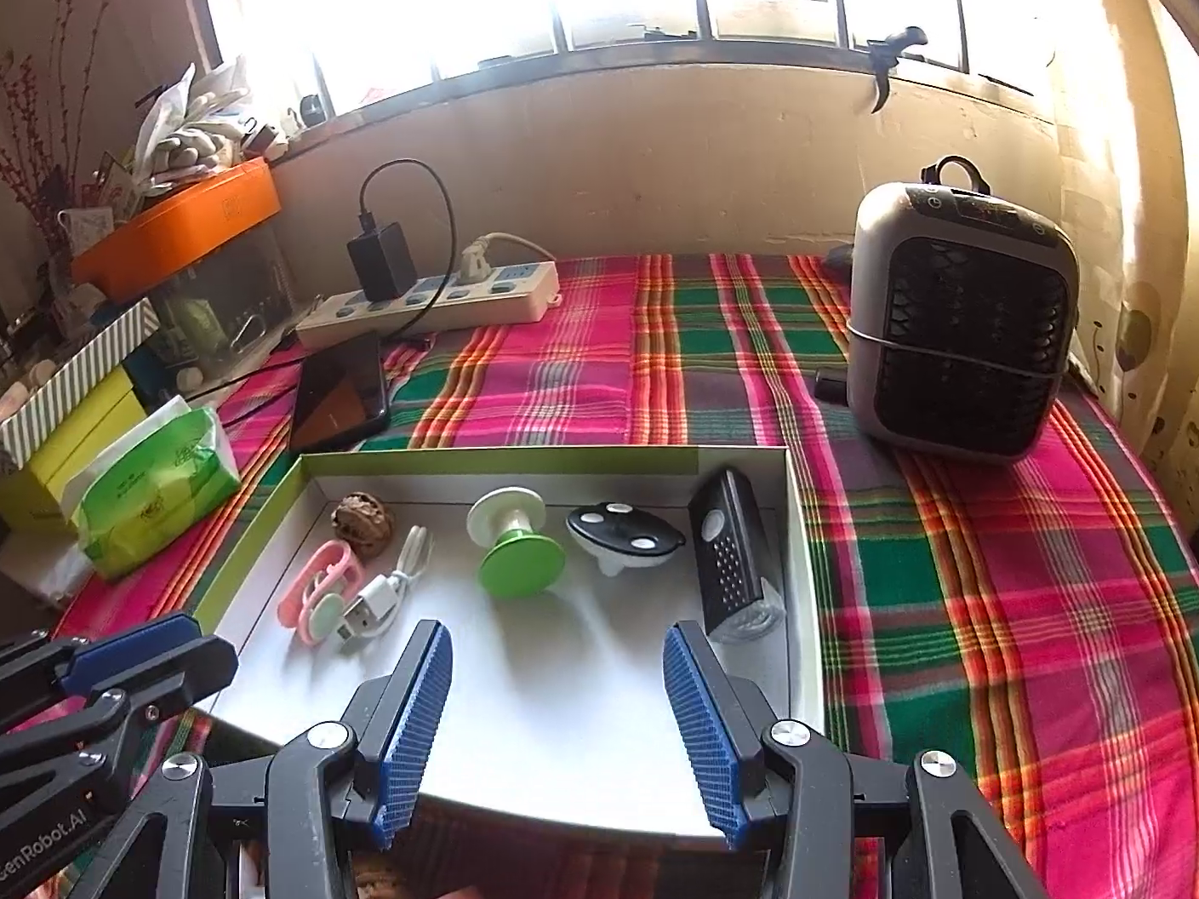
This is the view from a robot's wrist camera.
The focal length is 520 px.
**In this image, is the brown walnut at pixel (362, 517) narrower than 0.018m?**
No.

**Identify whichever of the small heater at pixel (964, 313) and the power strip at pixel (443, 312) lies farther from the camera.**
The power strip is farther.

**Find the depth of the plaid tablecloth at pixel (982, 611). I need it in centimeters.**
16cm.

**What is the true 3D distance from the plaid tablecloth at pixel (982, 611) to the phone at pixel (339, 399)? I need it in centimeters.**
approx 40cm

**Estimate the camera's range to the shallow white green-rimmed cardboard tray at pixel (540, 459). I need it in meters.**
I'd estimate 0.23m.

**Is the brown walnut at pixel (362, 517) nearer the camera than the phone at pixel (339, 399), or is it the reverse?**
Should be the brown walnut.

